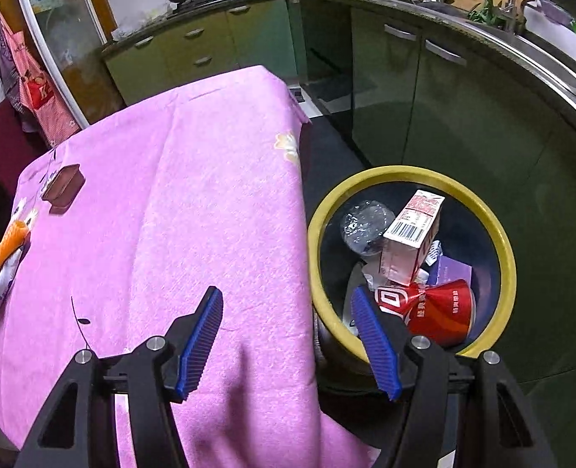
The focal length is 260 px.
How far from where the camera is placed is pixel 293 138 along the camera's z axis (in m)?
0.27

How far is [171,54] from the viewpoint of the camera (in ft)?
4.20

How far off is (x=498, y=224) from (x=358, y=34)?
858 mm

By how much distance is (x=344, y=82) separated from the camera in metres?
1.02

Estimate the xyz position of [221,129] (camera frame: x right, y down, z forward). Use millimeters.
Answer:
(-79, -124, 288)

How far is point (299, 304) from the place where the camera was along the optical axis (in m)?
0.17

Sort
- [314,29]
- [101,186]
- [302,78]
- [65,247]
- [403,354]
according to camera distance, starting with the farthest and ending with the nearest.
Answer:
[302,78] → [314,29] → [101,186] → [65,247] → [403,354]

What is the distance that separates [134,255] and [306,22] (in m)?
1.47

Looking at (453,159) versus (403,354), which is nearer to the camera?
(403,354)

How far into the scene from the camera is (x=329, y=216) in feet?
0.88

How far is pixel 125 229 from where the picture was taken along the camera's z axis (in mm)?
228

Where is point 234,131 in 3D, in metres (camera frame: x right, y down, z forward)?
(-0.062, -0.118, 0.282)

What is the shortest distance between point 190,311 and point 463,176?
2.162 ft

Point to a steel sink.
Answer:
(539, 56)

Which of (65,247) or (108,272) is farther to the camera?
(65,247)

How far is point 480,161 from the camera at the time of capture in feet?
1.50

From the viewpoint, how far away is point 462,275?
0.26m

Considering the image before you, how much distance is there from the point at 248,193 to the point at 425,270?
0.22 metres
